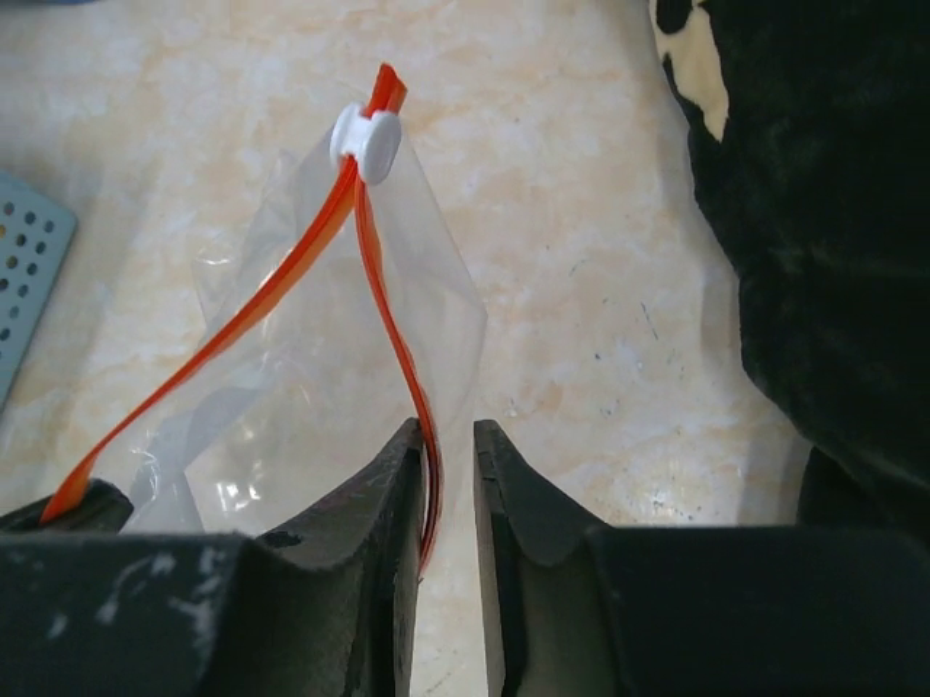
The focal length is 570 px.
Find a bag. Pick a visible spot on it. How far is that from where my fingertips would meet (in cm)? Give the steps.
Where the fingertips would meet: pixel (450, 430), depth ≈ 14.9 cm
Bag: pixel (292, 392), depth ≈ 35.8 cm
Forward = object depth - fingertip depth = 35.8 - 14.9 = 20.9 cm
Right of the fingertips ≈ -10.5 cm
Down from the fingertips ≈ 0.5 cm
Straight-line distance = √(forward² + right² + down²) = √(20.9² + (-10.5)² + 0.5²) = 23.4 cm
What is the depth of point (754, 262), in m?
0.31
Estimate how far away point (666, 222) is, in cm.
35.8
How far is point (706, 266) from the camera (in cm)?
35.2
